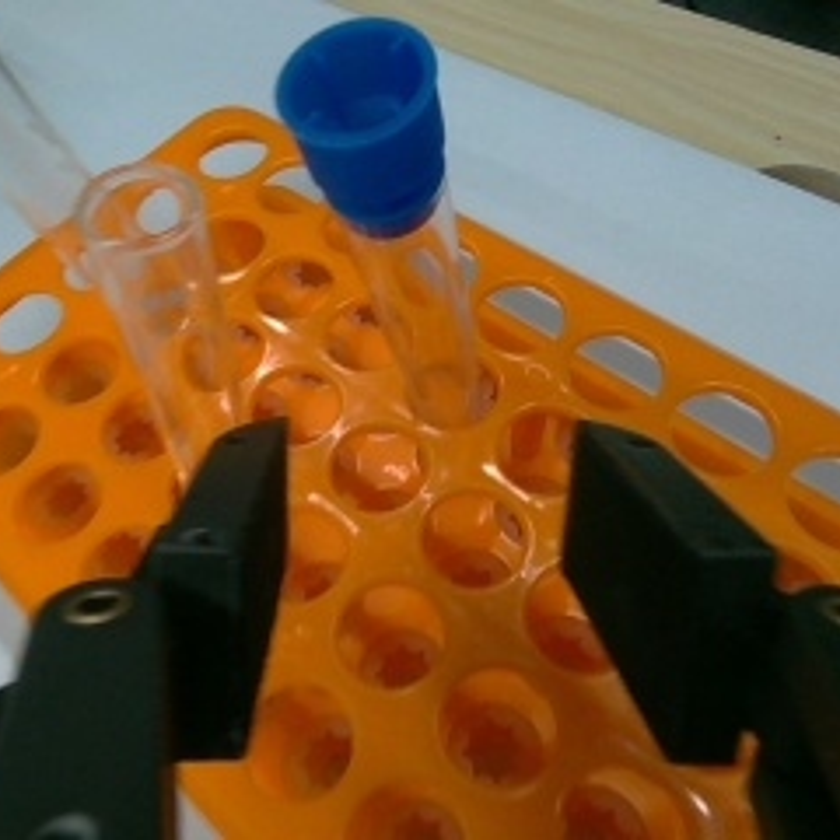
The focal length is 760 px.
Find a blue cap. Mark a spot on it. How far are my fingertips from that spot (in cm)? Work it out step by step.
Where the fingertips would meet: pixel (412, 478), depth ≈ 11.2 cm
Blue cap: pixel (355, 85), depth ≈ 7.9 cm
Forward = object depth − fingertip depth = 7.9 − 11.2 = -3.3 cm
Right of the fingertips ≈ -0.9 cm
Down from the fingertips ≈ -4.3 cm
Distance = √(forward² + right² + down²) = √((-3.3)² + (-0.9)² + (-4.3)²) = 5.5 cm
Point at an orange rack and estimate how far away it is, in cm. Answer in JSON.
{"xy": [449, 726], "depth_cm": 12.0}
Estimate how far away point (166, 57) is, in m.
0.305
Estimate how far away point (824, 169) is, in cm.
25.9
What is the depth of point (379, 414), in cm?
15.0
